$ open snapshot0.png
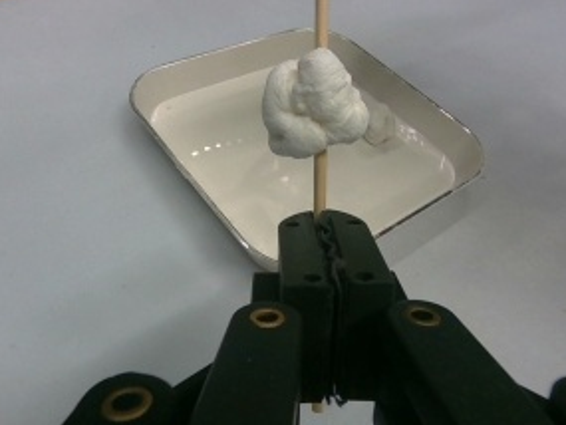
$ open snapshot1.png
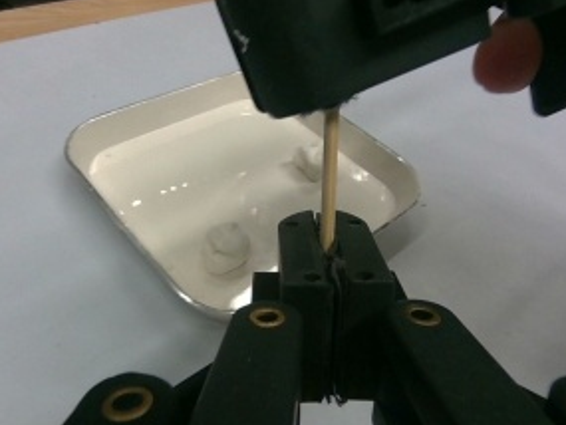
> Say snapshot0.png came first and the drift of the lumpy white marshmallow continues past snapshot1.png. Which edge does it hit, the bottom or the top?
the bottom
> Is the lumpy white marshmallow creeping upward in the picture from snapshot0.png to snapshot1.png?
no
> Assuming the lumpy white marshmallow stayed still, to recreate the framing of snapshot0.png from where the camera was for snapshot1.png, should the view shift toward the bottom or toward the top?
toward the bottom
